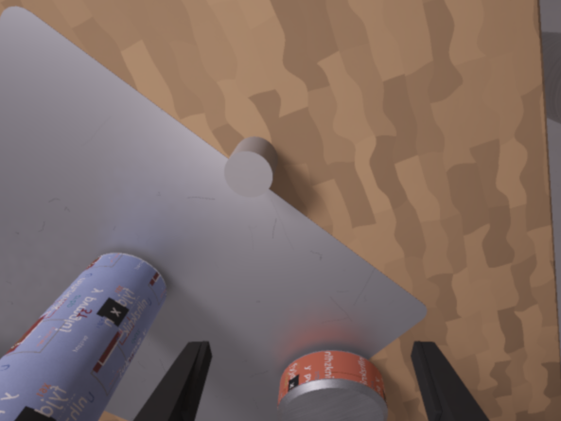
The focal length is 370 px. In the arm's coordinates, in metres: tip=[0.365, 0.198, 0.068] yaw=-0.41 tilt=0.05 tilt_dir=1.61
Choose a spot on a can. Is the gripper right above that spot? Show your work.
Can: at (60, 380)
Where the gripper would land: (316, 199)
Error right in the image: about -0.111 m
Error up in the image: about -0.044 m
Image right, in the arm's axes = (cos(yaw), sin(yaw)) = (cos(-0.41), sin(-0.41)) = (0.917, -0.399)
Image up, in the arm's axes = (-sin(yaw), cos(yaw)) = (0.399, 0.917)
Move = error right * image right + error up * image up = -0.111 * (0.917, -0.399) + (-0.044) * (0.399, 0.917) = (-0.119, 0.004) m
Target = tip + move = (0.365, 0.198) + (-0.119, 0.004) = (0.246, 0.202) m
Distance to move = sqrt((-0.119)^2 + 0.004^2) = 0.119 m
Lined up (within 0.02 m)? 0.119 >= 0.02, so no
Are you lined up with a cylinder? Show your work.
Cylinder: at (251, 166)
Where the gripper would land: (316, 199)
Error right in the image: about -0.031 m
Error up in the image: about 0.029 m
Image right, in the arm's axes = (cos(yaw), sin(yaw)) = (cos(-0.41), sin(-0.41)) = (0.917, -0.399)
Image up, in the arm's axes = (-sin(yaw), cos(yaw)) = (0.399, 0.917)
Move = error right * image right + error up * image up = -0.031 * (0.917, -0.399) + 0.029 * (0.399, 0.917) = (-0.017, 0.039) m
Target = tip + move = (0.365, 0.198) + (-0.017, 0.039) = (0.348, 0.237) m
Distance to move = sqrt((-0.017)^2 + 0.039^2) = 0.043 m
Lined up (within 0.02 m)? 0.043 >= 0.02, so no
